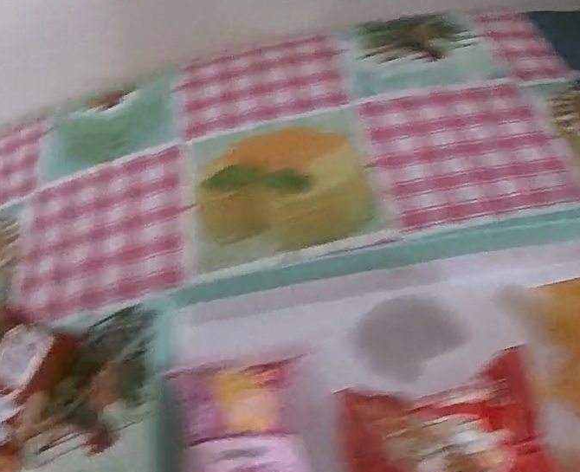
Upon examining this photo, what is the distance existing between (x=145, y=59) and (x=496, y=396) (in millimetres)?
408

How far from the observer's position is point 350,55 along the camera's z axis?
40.4 centimetres

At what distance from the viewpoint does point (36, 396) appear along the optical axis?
10.17 inches

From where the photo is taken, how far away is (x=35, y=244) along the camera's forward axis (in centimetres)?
35.2

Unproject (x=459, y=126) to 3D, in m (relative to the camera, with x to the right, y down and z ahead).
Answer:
(0.112, -0.077, 0.344)

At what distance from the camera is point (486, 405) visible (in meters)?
0.178

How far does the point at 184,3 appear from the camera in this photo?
0.424 metres

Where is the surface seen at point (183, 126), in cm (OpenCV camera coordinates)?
(-7.9, -8.2, 38.6)

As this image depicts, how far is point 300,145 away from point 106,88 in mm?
200

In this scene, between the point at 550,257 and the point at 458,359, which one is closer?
the point at 458,359

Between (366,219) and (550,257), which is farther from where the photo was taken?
(366,219)

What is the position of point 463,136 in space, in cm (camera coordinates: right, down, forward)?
(11.3, -6.9, 33.8)

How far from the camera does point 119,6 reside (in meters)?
0.418

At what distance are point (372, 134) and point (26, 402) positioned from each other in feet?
0.877

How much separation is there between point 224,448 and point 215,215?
0.554ft

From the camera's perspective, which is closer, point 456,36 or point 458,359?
point 458,359

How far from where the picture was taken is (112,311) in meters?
0.299

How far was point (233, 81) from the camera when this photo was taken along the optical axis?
406 mm

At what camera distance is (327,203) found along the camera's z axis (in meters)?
0.319

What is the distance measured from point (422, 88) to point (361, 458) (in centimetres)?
27.3

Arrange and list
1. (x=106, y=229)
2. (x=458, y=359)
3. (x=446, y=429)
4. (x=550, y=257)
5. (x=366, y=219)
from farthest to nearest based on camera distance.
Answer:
1. (x=106, y=229)
2. (x=366, y=219)
3. (x=550, y=257)
4. (x=458, y=359)
5. (x=446, y=429)

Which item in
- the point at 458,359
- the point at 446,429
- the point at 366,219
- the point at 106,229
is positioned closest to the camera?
the point at 446,429

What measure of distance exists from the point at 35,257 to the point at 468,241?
0.280 m
